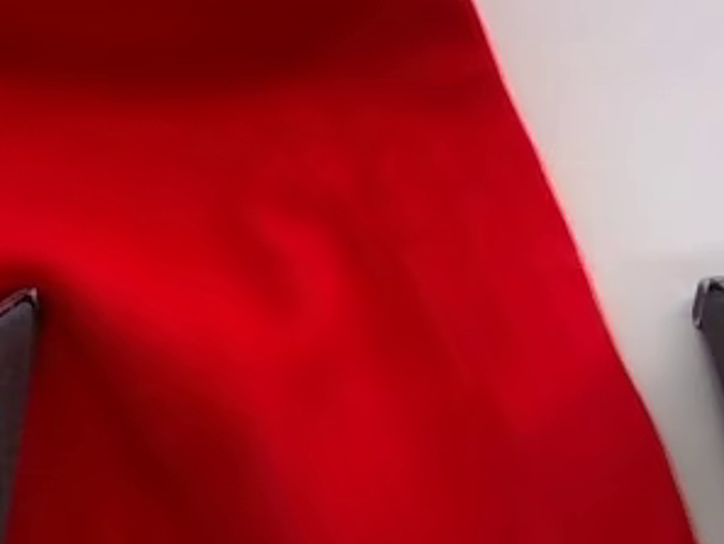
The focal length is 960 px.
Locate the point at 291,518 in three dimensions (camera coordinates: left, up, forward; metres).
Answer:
(0.006, -0.022, 0.087)

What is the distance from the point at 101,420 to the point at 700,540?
0.197 ft

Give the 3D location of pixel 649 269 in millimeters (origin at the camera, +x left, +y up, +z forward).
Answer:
(-32, 0, 110)

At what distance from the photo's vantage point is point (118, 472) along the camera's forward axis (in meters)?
0.095

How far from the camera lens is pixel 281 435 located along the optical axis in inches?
3.52

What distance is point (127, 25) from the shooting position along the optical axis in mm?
104

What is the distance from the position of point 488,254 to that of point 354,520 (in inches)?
1.21

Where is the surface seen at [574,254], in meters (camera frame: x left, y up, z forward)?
(-0.023, 0.002, 0.108)

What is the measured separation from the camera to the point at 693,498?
0.096 m

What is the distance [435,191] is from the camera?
0.103 metres

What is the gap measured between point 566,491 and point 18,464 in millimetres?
54

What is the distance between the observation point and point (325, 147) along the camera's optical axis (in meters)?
0.105

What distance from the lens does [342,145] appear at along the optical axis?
0.105 metres

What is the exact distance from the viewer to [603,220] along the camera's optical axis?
11.2 cm

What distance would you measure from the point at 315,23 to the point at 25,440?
5.4 centimetres

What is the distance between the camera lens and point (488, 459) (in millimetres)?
93

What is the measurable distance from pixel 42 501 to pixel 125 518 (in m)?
0.010
